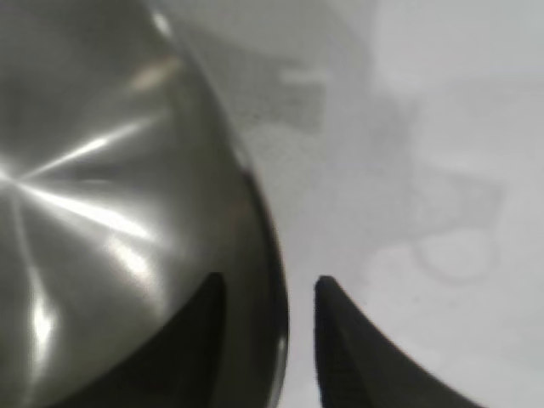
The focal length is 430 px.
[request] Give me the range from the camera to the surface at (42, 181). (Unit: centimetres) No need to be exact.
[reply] The camera is 15 cm from the surface at (42, 181).
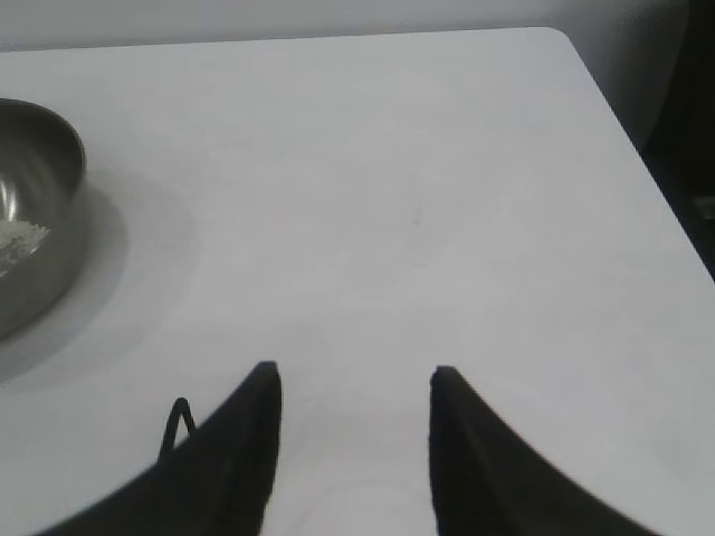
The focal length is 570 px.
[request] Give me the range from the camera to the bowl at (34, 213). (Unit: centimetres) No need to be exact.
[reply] The camera is 40 cm from the bowl at (34, 213).
